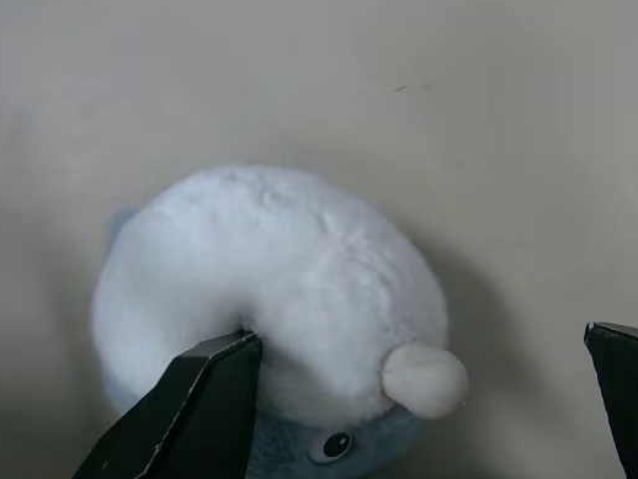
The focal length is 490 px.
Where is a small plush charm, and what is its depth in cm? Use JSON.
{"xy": [269, 251], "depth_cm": 9.7}
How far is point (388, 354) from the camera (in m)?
0.09
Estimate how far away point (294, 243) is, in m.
0.10
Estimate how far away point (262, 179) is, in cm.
10.6
